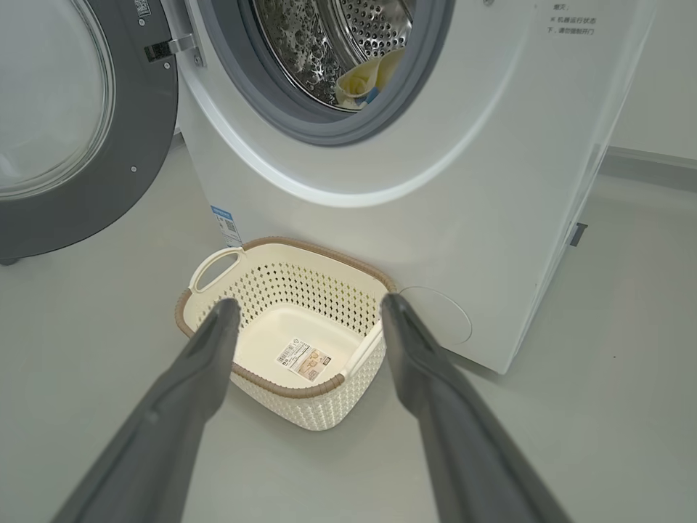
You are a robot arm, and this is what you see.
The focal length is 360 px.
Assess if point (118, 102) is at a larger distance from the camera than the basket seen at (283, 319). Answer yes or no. no
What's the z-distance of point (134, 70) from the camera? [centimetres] I'd estimate 42.0 centimetres.
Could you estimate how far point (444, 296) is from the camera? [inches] Looks like 18.3 inches.
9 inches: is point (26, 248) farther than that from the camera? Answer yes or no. yes
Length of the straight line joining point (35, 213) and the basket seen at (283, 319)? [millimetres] Roughly 398 millimetres.
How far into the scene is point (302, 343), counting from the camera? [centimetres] Roughly 59.0 centimetres from the viewpoint.
